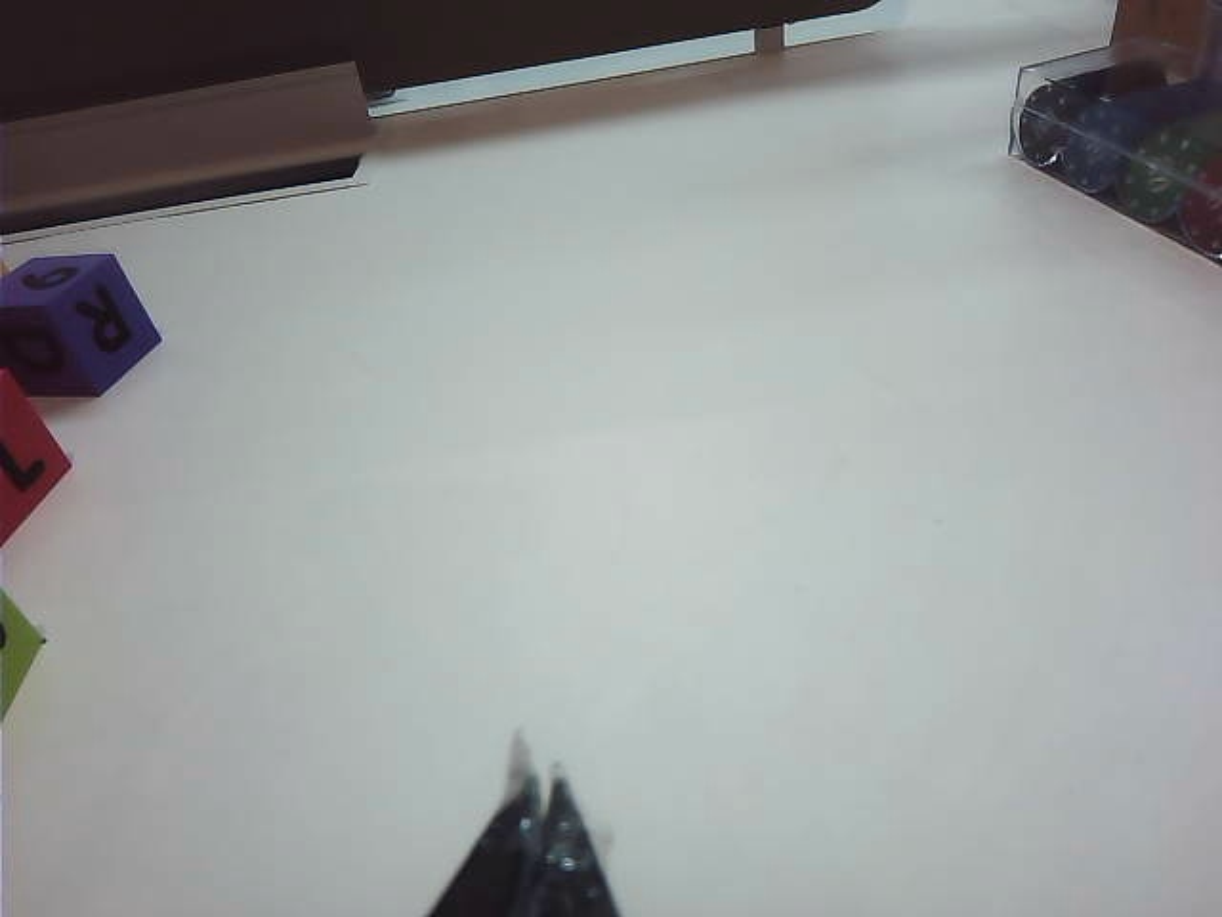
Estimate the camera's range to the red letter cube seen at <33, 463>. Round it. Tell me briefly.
14 in.

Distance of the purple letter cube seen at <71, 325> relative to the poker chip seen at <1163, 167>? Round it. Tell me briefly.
Straight line: 19 in.

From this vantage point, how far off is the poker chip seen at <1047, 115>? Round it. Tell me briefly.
Depth: 17 in.

